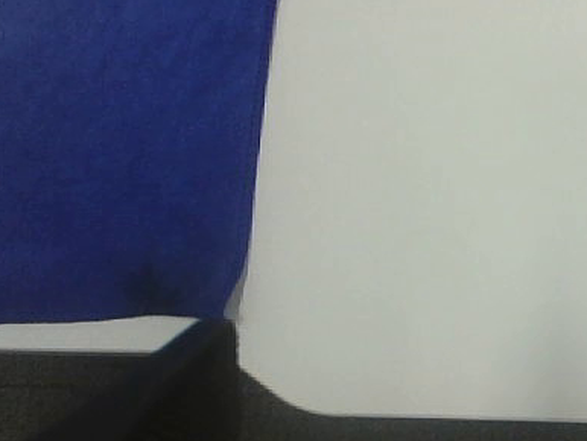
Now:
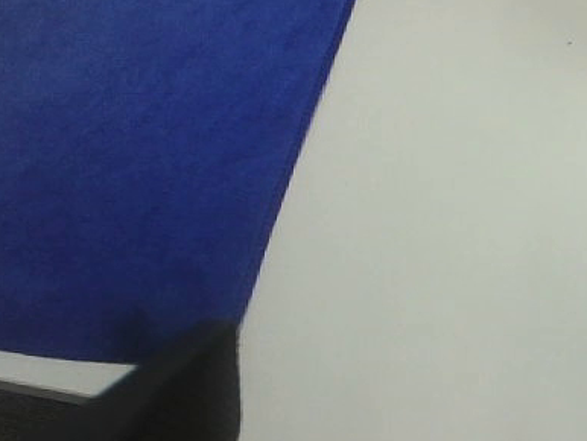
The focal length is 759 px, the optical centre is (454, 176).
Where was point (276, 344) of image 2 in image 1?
[284, 274]
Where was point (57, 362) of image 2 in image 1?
[83, 325]
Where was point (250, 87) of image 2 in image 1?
[203, 8]
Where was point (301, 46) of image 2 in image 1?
out of view
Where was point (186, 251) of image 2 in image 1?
[178, 197]
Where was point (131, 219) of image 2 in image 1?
[117, 173]
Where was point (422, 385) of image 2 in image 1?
[431, 291]
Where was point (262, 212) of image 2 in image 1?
[244, 143]
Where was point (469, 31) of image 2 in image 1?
out of view
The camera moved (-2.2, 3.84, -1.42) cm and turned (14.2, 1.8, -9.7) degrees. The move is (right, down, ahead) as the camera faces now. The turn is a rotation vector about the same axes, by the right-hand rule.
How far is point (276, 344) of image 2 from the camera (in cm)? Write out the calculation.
Same point in image 1: (284, 274)
Lens distortion: small
With the camera's turn undone = (284, 274) rotated by (-14.2, -1.8, 9.7) degrees = (216, 441)
Disparity in y = 441 − 344 = 97 px
Pixels from centre = 441 − 176 = 265 px
Depth = (focal length × move down − pixels from centre × move ahead) ÷ disparity = (759 × 3.84 − 265 × (-1.42)) ÷ 97 = (2914.56 − (-376.3)) ÷ 97 = 3290.86 ÷ 97 = 33.9 cm
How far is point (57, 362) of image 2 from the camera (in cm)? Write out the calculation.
Same point in image 1: (83, 325)
Lens distortion: small
With the camera's turn undone = (83, 325) rotated by (-14.2, -1.8, 9.7) degrees = (-15, 462)
Disparity in y = 462 − 362 = 100 px
Pixels from centre = 462 − 176 = 286 px
Depth = (focal length × move down − pixels from centre × move ahead) ÷ disparity = (759 × 3.84 − 286 × (-1.42)) ÷ 100 = (2914.56 − (-406.12)) ÷ 100 = 3320.68 ÷ 100 = 33.2 cm
